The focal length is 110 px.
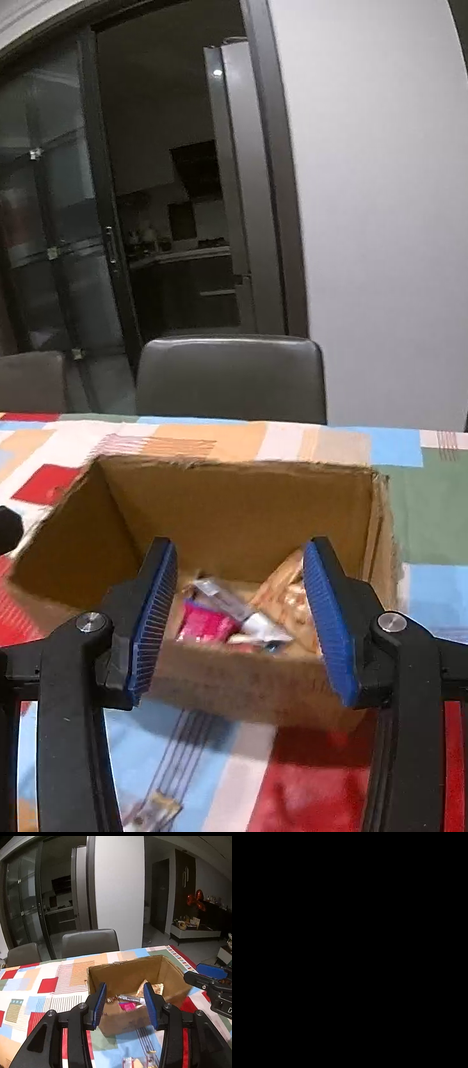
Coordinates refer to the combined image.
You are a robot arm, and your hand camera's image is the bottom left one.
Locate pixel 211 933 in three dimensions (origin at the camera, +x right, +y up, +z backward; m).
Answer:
(2.622, 0.558, -2.164)

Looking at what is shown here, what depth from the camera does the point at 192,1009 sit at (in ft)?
0.917

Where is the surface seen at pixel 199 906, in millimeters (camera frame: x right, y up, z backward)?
(1837, 1072, -1780)

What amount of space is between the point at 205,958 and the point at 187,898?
4.688 ft

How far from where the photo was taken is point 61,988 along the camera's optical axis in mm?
412

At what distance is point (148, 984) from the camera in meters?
0.109

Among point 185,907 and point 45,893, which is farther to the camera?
point 45,893

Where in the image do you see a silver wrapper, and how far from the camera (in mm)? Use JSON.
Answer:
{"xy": [129, 997], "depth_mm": 333}

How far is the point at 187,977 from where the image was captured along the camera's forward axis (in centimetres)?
12.4

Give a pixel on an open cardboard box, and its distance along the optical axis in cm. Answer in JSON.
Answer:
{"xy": [126, 971], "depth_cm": 31.8}

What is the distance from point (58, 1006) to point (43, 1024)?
35.8 centimetres

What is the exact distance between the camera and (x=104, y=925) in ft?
4.395

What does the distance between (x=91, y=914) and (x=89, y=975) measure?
1.120m

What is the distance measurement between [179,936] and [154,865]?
7.652 feet

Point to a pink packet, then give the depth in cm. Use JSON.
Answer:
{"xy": [127, 1006], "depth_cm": 31.5}

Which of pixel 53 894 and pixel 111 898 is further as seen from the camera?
pixel 53 894

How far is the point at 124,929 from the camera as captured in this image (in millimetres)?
1411

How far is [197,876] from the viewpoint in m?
1.664

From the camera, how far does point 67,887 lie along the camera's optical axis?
8.900ft

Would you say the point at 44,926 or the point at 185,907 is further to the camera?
the point at 185,907
